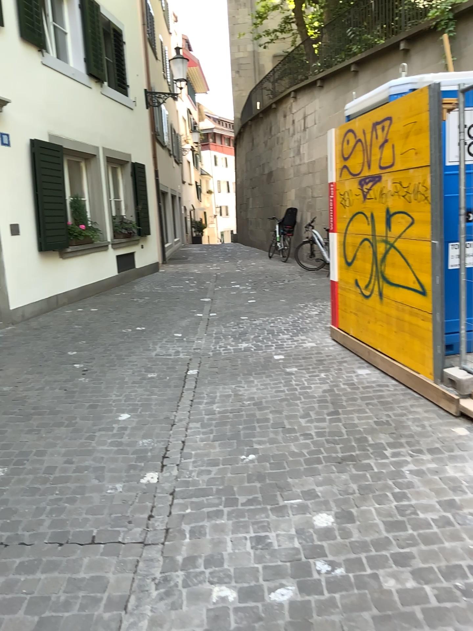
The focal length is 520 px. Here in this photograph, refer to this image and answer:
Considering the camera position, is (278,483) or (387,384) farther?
(387,384)

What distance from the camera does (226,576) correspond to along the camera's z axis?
216 centimetres

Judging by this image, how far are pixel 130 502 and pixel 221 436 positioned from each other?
0.89 m

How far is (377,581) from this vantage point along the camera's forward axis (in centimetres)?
207

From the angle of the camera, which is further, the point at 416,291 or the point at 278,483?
the point at 416,291

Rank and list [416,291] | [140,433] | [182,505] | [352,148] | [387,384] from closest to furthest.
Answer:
1. [182,505]
2. [140,433]
3. [416,291]
4. [387,384]
5. [352,148]

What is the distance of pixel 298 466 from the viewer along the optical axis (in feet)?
9.86

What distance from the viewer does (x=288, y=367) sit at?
4.84 meters

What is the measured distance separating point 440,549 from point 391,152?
278 cm

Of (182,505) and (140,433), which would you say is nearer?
(182,505)

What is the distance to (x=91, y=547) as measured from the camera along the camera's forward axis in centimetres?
240

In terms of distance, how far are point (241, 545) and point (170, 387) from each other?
2.29m

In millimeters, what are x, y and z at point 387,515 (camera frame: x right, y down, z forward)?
(706, 952, 2480)

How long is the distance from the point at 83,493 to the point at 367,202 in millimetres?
3213

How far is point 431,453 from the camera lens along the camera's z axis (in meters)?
3.01

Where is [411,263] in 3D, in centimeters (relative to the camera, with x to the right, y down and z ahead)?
(128, -37, 386)

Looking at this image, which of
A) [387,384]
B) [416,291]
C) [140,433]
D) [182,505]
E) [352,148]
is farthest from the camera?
[352,148]

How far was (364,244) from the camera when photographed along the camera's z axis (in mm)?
4648

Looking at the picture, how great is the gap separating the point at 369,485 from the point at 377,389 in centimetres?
143

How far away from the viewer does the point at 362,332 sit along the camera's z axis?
4.84 meters

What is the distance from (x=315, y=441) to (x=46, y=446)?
5.65 ft

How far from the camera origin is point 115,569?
2.25 metres

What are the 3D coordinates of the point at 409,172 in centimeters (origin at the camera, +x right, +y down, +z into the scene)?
(120, -99, 367)
